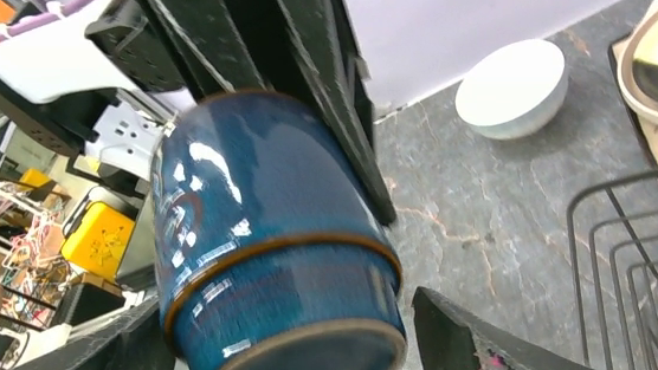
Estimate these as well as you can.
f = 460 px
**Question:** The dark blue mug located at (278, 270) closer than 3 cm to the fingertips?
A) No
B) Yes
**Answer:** A

